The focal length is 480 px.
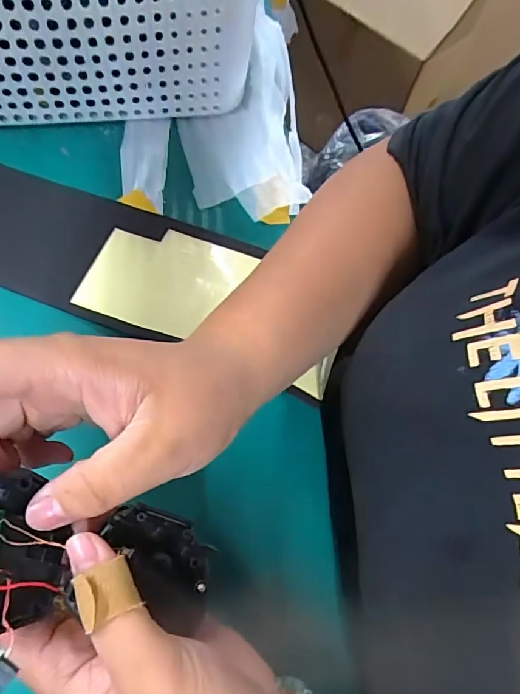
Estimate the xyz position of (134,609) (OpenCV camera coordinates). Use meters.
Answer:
(-0.042, 0.086, 0.140)

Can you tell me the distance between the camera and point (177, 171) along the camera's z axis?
16.66 inches

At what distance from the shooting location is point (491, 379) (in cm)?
19.0

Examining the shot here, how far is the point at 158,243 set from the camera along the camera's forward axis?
37.7 cm

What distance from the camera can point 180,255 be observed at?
1.228 feet

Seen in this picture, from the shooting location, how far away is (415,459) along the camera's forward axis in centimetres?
21.8

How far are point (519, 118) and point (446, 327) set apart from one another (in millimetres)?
100

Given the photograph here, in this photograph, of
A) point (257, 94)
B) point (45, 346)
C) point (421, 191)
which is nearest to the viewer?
point (45, 346)

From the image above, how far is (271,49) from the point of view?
1.578 feet

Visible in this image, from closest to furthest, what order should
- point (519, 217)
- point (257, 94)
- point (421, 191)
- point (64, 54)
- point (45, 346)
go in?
point (45, 346)
point (519, 217)
point (421, 191)
point (64, 54)
point (257, 94)

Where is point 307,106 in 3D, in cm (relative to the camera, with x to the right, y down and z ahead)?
(10.8, -63.8, 145.8)

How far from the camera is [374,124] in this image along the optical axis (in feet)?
3.30

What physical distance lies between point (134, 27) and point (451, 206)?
0.873 feet

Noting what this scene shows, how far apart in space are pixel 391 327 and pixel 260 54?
0.33 m

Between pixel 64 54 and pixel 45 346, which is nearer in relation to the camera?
pixel 45 346

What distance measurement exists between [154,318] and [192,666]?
0.24 meters

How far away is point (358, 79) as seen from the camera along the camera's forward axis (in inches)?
52.50

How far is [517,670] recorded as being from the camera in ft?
0.49

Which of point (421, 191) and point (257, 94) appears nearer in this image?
point (421, 191)

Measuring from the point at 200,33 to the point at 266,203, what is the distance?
0.429ft

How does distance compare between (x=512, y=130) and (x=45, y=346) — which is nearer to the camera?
(x=45, y=346)

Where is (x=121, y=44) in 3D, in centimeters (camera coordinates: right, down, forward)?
(-10.9, -21.9, 38.3)

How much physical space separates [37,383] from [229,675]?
12.3 cm
